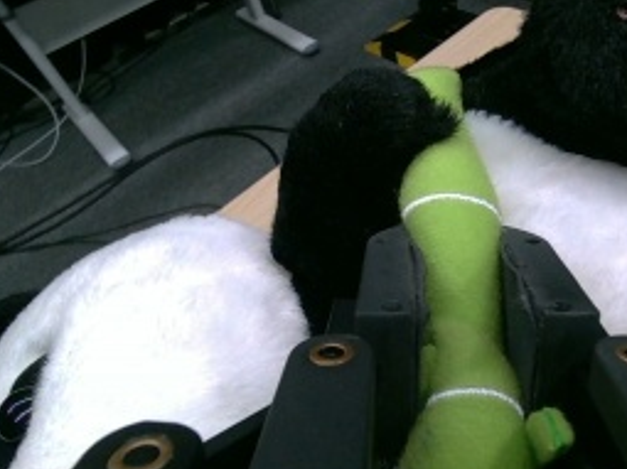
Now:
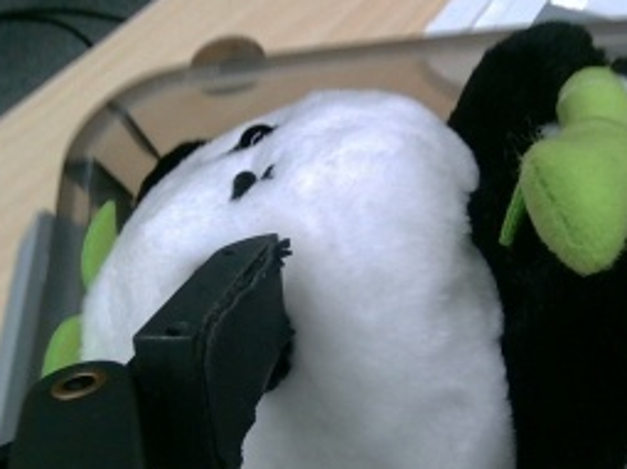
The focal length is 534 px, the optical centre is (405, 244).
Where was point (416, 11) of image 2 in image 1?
hidden
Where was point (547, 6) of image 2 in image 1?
out of view
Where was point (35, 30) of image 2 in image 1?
[232, 141]
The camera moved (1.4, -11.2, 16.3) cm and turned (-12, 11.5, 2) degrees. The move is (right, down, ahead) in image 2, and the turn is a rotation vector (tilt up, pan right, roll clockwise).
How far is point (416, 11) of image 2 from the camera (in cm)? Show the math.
Match in image 1: hidden, so can't triangulate
Depth by eye ≈ 36.6 cm
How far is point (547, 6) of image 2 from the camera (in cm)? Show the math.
Match in image 1: out of view, so can't triangulate
Depth by eye ≈ 36.7 cm
